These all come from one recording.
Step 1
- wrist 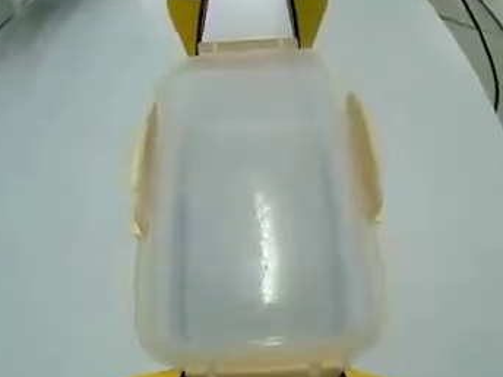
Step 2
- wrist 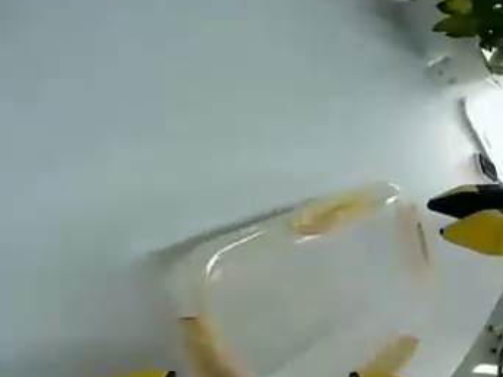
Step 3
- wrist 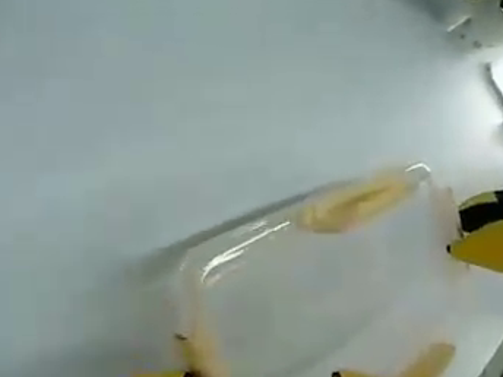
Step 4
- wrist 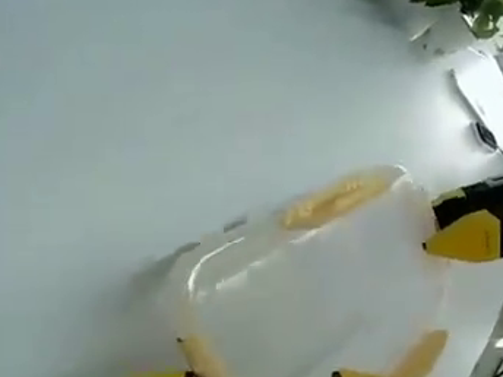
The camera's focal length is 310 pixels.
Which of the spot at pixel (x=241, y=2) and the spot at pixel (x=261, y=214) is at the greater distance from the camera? The spot at pixel (x=241, y=2).
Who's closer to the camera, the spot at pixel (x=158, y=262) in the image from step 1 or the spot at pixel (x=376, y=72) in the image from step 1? The spot at pixel (x=158, y=262) in the image from step 1.
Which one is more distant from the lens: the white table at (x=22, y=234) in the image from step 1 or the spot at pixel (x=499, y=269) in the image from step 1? The white table at (x=22, y=234) in the image from step 1.
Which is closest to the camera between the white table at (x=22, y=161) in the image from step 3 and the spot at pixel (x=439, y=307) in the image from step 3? The white table at (x=22, y=161) in the image from step 3.
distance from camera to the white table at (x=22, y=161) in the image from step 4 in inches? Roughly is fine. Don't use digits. Six inches.
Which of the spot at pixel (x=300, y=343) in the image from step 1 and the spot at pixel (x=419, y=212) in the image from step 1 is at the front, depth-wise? The spot at pixel (x=300, y=343) in the image from step 1.
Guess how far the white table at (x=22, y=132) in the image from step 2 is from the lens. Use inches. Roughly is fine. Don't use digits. Six inches.
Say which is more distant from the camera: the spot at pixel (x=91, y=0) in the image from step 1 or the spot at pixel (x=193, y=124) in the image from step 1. The spot at pixel (x=91, y=0) in the image from step 1.
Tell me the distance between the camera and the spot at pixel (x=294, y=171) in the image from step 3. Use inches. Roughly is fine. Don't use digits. Eight inches.
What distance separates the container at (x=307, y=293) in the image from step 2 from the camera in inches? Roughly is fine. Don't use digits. Nine inches.
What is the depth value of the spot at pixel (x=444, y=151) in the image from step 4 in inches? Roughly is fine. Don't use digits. Fifteen inches.
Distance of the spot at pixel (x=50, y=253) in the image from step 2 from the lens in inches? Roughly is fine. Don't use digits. Six inches.
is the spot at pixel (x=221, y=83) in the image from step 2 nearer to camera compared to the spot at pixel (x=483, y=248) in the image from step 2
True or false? False.
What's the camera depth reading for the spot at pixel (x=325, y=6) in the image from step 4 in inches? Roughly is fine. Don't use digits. Fourteen inches.
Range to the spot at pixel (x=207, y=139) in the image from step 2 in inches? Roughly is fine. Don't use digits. Nine inches.
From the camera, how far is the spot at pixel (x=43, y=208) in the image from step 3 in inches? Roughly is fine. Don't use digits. Six inches.
